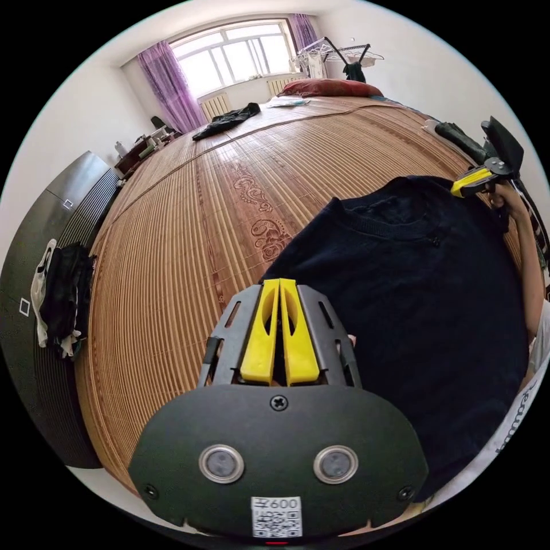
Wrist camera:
Which one is more distant from the lens: the spot at 217,185 or the spot at 154,281? Answer in a sentence.
It's the spot at 217,185.
Is the spot at 211,213 farther from the camera than the spot at 165,286, or is it the other way around? Answer in a sentence.
The spot at 211,213 is further away.
Give me the depth of the spot at 283,224. Answer in a sentence.
I'd say 286 millimetres.
The spot at 293,140 closer than 240 millimetres to the lens?
No
Let me know the depth of the spot at 239,142. Answer in a sentence.
It's 488 millimetres away.
How far is the spot at 283,224 away from the spot at 239,142? Answer in a sentence.
My estimate is 505 millimetres.
